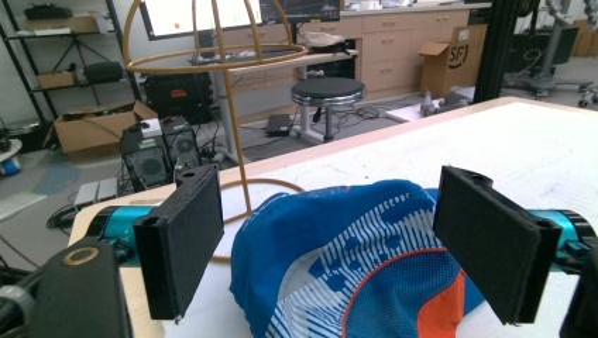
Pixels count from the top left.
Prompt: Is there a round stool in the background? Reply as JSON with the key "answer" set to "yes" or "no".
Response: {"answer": "yes"}

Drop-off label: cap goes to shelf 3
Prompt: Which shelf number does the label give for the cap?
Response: Shelf 3

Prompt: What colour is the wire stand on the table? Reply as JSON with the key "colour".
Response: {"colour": "gold"}

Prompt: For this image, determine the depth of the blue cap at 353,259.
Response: Approximately 0.6ft

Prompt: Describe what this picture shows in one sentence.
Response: A gripper with two black jaws is held over a blue cap with white and orange parts on a white table, with a gold wire stand behind it and a cluttered lab in the background.

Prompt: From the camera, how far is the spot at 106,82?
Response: Approximately 7.9ft

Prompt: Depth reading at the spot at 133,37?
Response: Approximately 8.0ft

